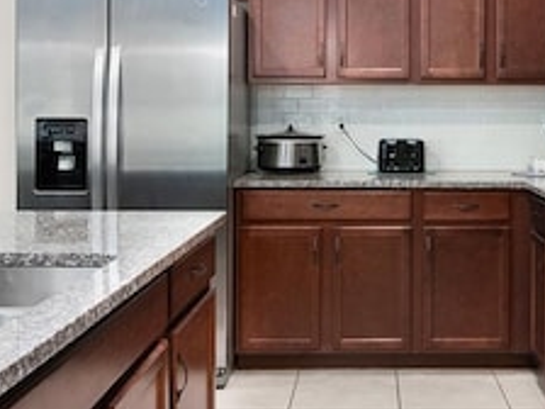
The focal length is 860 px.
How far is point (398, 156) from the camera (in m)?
4.434
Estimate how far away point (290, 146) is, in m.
4.148
